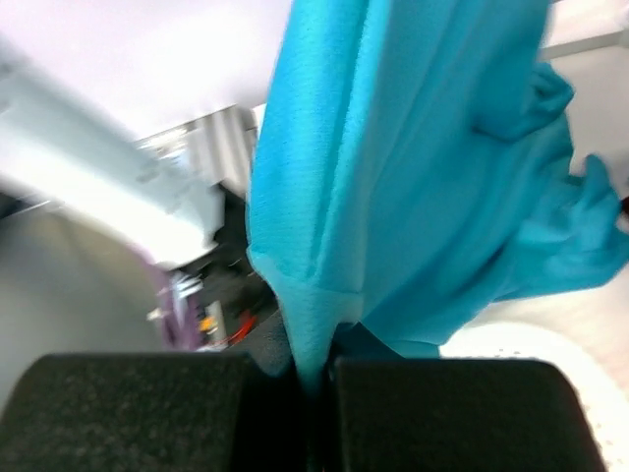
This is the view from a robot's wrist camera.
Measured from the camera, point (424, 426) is 0.030m away.
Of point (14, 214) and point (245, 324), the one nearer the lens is point (245, 324).
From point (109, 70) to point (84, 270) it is 0.263m.
